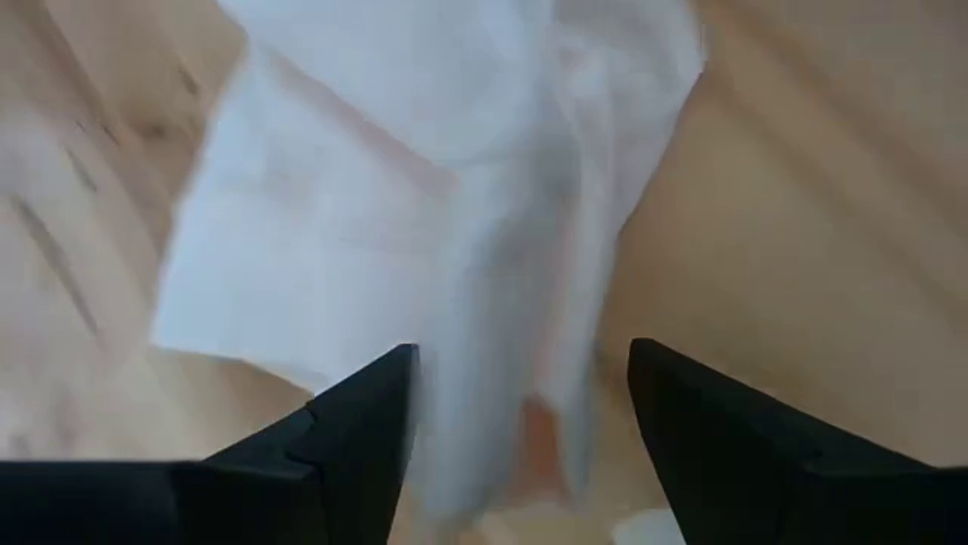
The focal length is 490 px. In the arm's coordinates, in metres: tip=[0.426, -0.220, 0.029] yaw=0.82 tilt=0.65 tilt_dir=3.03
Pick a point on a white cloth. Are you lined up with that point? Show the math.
White cloth: pixel (442, 129)
Where the gripper would land if it went straight down: (558, 361)
Error right in the image ≈ -0.030 m
Error up in the image ≈ 0.065 m
Image right, in the arm's axes = (cos(yaw), sin(yaw)) = (cos(0.82), sin(0.82)) = (0.682, 0.731)
Image up, in the arm's axes = (-sin(yaw), cos(yaw)) = (-0.731, 0.682)
Move = error right * image right + error up * image up = -0.030 * (0.682, 0.731) + 0.065 * (-0.731, 0.682) = (-0.068, 0.022) m
Target = tip + move = (0.426, -0.220) + (-0.068, 0.022) = (0.358, -0.198) m
Length of the move = sqrt((-0.068)^2 + 0.022^2) = 0.071 m
Lined up (within 0.02 m)? 0.071 >= 0.02, so no
